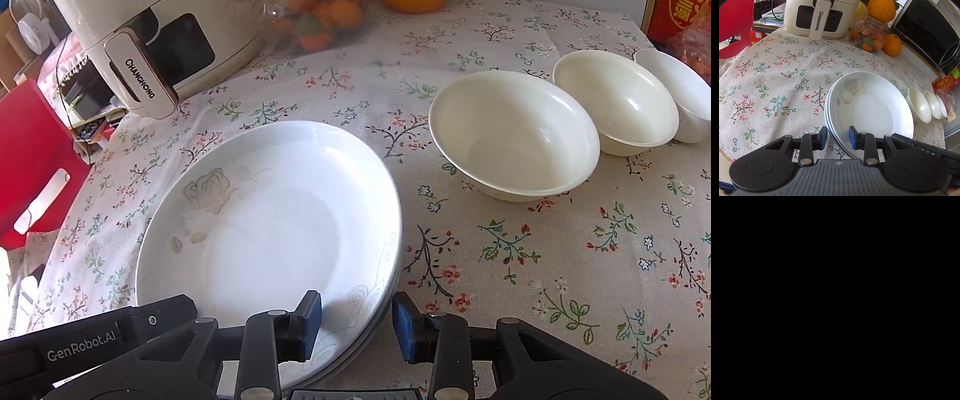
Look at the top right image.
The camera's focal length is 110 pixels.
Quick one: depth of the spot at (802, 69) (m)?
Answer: 0.223 m
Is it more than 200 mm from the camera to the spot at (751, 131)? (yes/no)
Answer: No
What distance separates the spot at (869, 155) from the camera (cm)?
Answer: 6.6 cm
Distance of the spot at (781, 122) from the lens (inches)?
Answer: 6.3 in
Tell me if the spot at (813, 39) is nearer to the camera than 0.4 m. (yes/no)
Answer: Yes
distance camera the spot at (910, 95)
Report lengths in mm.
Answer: 279 mm
